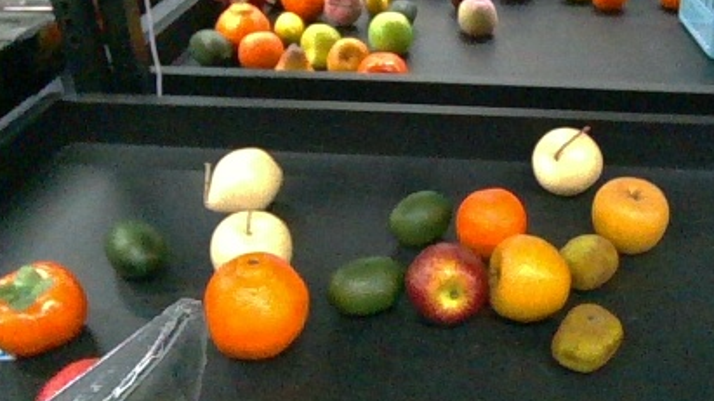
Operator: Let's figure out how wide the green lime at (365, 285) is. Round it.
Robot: Close to 7 centimeters.
